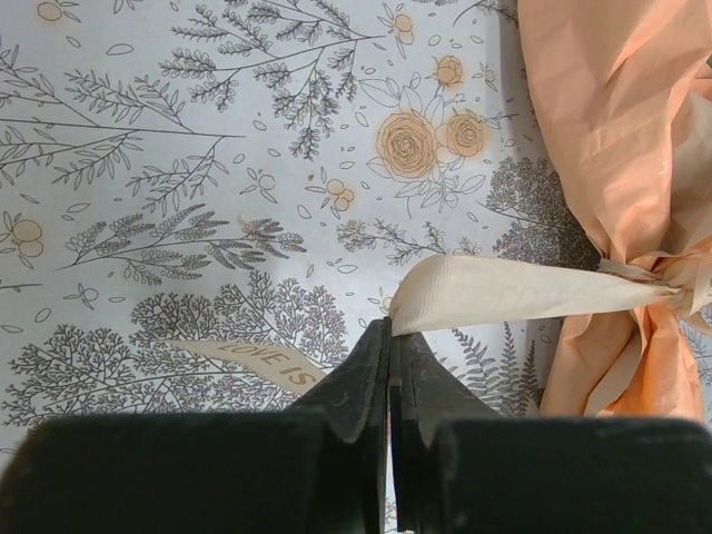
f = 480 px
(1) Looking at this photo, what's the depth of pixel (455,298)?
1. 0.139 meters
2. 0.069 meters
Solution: 1
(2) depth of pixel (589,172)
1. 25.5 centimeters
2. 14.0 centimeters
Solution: 1
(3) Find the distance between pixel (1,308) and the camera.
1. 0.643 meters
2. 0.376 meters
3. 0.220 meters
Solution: 3
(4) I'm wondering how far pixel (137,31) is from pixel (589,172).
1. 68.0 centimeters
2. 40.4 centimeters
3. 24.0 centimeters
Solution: 3
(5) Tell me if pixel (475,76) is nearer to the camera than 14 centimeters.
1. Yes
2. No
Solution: 2
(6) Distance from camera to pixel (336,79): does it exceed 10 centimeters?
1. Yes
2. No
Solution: 1
